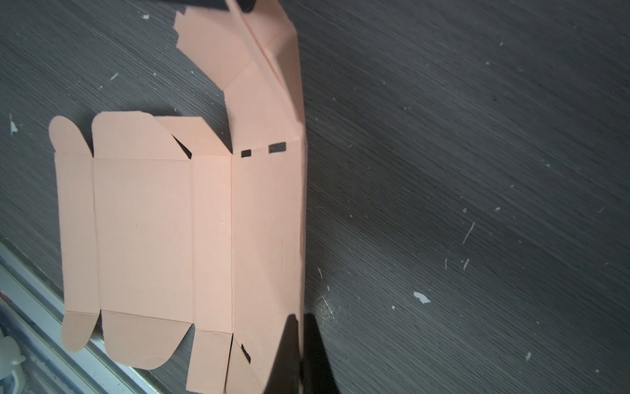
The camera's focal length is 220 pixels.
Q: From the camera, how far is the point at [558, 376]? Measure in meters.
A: Around 0.157m.
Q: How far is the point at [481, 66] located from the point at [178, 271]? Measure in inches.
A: Around 11.1in.
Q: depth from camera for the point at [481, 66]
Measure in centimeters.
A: Around 15.6cm.
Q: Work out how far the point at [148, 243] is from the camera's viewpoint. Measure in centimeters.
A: Around 20.2cm.
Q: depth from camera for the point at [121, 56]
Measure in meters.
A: Around 0.200m.
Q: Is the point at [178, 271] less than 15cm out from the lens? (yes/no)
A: No.
